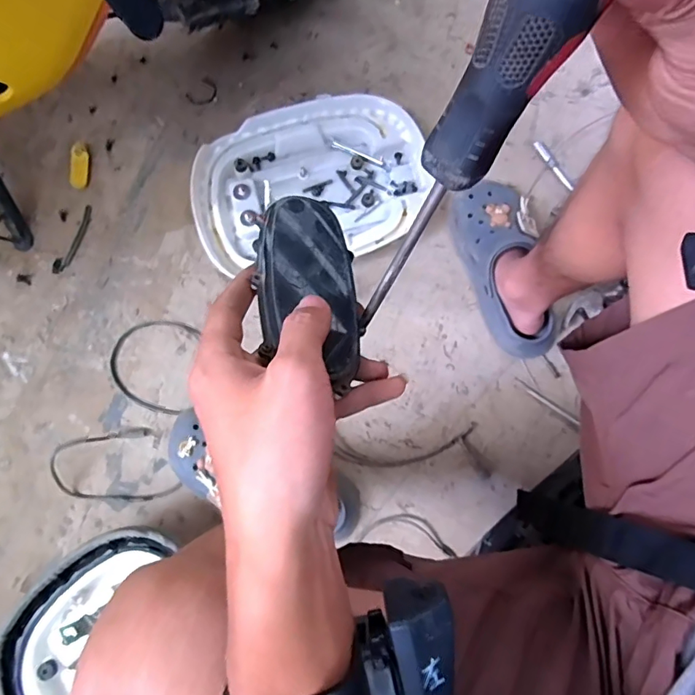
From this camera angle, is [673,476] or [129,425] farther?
[129,425]

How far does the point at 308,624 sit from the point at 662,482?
29.3 centimetres

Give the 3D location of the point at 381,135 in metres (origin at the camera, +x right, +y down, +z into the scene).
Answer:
(0.053, -0.330, 0.756)

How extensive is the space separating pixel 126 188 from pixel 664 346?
0.77 metres

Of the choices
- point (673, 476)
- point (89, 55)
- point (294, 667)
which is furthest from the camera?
point (89, 55)

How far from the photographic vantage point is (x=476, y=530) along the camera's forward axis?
65.6 centimetres

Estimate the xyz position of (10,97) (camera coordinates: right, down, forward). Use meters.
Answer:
(-0.407, -0.302, 0.587)

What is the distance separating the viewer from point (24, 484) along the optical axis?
682 millimetres

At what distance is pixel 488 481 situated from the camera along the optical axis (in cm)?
67.3

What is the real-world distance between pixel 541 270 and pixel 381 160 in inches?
13.90

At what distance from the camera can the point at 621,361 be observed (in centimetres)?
36.6

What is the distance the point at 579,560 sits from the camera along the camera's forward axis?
0.40 metres

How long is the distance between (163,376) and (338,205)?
0.37 meters

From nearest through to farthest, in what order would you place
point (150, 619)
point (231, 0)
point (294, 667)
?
point (294, 667) < point (150, 619) < point (231, 0)

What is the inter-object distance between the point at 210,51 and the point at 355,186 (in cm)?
35.4

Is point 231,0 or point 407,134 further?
point 407,134

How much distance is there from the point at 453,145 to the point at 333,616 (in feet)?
0.63

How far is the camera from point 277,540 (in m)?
0.19

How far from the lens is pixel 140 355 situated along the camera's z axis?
0.71 metres

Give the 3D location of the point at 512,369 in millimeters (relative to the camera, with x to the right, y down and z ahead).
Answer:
(239, 32, 703)

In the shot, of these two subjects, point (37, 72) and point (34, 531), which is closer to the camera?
point (37, 72)

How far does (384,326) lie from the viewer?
0.72 metres

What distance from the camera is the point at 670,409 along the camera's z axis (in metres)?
0.34
